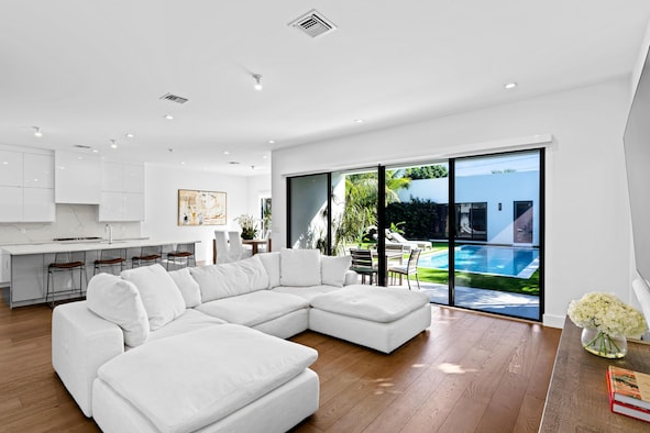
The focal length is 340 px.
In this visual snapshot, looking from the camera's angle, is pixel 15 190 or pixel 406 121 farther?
pixel 15 190

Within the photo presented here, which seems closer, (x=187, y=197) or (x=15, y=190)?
(x=15, y=190)

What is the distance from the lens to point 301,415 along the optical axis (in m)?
2.00

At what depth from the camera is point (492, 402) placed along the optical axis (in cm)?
234

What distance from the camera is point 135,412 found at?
1606 mm

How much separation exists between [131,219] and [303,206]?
14.1 feet

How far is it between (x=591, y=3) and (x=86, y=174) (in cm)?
826

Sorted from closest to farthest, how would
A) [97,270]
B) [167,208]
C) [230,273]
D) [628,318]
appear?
1. [628,318]
2. [230,273]
3. [97,270]
4. [167,208]

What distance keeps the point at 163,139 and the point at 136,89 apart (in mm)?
2335

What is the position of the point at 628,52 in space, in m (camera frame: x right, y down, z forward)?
(2.63, -1.42, 3.00)

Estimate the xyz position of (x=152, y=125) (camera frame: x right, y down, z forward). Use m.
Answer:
(-2.61, -1.37, 4.99)

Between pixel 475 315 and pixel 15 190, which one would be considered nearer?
pixel 475 315

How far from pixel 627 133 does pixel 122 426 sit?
320 cm

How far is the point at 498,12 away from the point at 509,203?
103 inches

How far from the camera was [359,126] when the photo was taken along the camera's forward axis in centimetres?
523

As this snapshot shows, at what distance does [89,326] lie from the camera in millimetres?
2131

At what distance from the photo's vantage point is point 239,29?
8.19 feet

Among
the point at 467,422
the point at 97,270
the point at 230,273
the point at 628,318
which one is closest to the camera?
the point at 628,318

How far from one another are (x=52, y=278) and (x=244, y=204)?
623cm

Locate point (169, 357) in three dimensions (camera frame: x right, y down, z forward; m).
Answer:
(-0.88, 0.80, 1.86)

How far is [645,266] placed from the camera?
1765 millimetres

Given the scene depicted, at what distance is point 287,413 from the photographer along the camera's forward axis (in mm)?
1895

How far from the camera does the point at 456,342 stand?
11.3 ft
